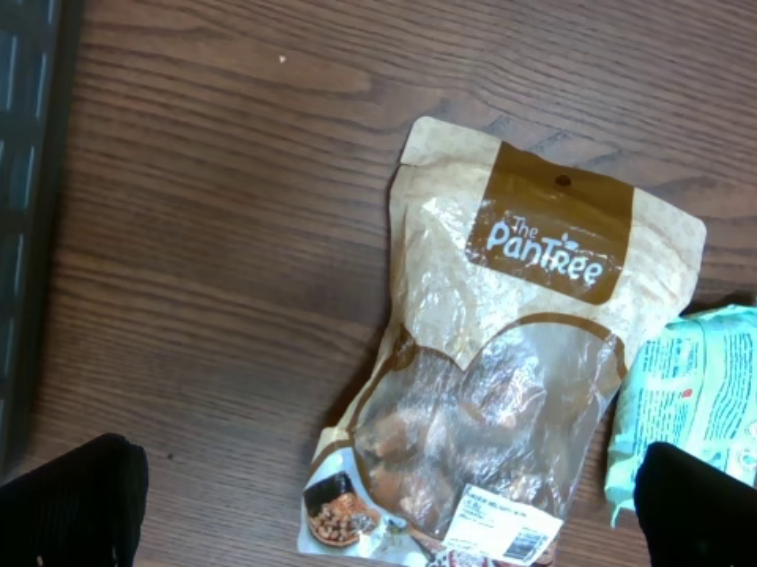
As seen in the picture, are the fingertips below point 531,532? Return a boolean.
False.
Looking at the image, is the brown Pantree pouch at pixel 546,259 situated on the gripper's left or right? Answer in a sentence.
In the photo, the brown Pantree pouch at pixel 546,259 is found to the right of the gripper.
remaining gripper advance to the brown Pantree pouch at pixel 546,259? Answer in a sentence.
The along-axis distance from the fingertips to the brown Pantree pouch at pixel 546,259 works out to 14.6 cm.
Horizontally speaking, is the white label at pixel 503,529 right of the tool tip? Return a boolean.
True
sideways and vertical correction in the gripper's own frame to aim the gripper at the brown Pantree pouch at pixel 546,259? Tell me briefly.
You'd move 7.5 cm right and 2.1 cm down.
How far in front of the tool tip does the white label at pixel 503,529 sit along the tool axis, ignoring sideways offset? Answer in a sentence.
Measured along the approach axis, the fingertips are short of the white label at pixel 503,529 by 10.1 cm.
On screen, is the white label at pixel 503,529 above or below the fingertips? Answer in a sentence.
The white label at pixel 503,529 appears below the fingertips in the photo.
